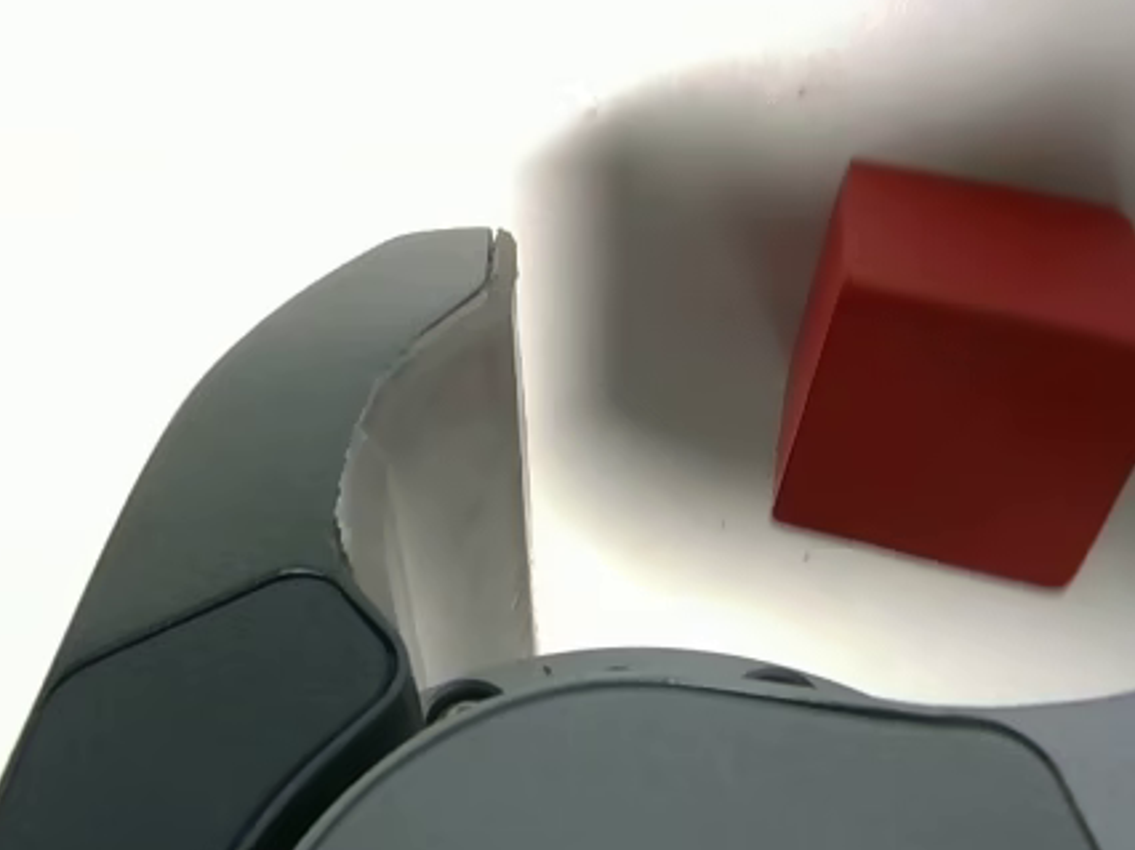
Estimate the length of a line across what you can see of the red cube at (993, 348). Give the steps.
Real span ≈ 5.4 cm
Edge pixels: (939, 561), (1034, 192)
Span in the image = √((1034 − 939)² + (561 − 192)²) = 381 px
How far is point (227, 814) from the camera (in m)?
0.060
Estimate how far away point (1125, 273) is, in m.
0.131
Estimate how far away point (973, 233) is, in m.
0.137
